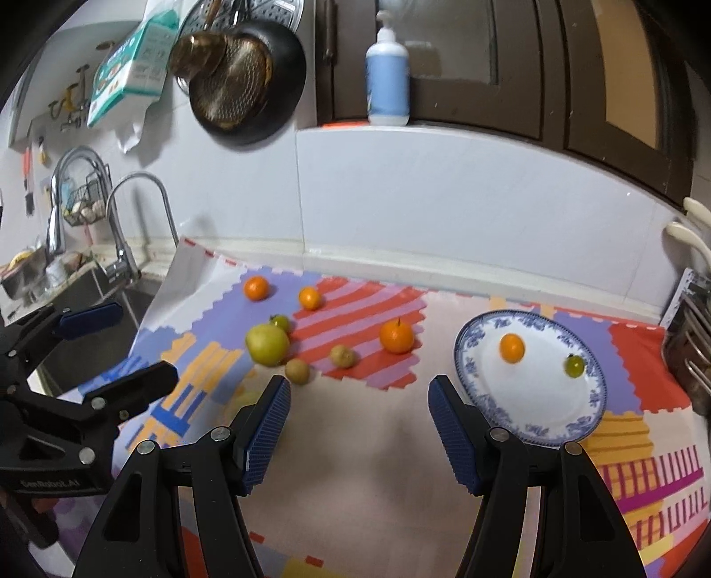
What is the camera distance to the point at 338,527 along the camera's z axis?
0.160 m

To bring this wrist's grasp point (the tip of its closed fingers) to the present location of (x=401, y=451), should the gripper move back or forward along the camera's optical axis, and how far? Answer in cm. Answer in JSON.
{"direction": "forward", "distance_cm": 8.8}

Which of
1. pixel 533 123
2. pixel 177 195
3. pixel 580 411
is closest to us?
pixel 580 411

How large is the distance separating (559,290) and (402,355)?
10.89 inches

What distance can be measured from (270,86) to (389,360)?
389 mm

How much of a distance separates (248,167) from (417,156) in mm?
271

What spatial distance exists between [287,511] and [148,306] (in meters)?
0.503

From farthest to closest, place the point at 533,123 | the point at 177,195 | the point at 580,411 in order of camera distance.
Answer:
the point at 177,195 → the point at 533,123 → the point at 580,411

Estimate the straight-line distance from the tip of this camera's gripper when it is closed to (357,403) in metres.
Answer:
0.146

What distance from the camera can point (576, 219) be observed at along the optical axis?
287 millimetres

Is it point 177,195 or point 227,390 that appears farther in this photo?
point 177,195

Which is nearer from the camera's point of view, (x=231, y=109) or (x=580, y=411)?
(x=580, y=411)

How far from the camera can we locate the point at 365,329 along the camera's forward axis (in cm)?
35.4

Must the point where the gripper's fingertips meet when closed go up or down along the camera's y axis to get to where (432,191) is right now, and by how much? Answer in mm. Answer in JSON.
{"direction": "up", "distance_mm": 192}

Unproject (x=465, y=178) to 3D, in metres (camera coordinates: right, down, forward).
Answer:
(0.139, -0.169, 0.315)

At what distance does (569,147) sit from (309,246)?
469 millimetres

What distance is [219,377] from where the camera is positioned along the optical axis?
0.284 metres

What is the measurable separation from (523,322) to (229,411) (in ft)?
1.277

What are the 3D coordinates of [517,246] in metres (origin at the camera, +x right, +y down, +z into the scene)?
(0.230, -0.087, 0.344)

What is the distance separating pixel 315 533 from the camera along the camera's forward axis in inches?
6.10

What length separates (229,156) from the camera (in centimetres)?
38.1

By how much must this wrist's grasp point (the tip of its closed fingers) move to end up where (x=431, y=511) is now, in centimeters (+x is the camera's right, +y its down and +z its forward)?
(5.6, 12.7, 3.9)

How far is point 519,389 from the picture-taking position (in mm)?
260

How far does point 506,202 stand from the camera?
315mm

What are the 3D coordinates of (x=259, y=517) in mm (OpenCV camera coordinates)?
(-80, 170, 161)

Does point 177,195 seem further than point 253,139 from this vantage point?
Yes

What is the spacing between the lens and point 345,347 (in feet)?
0.967
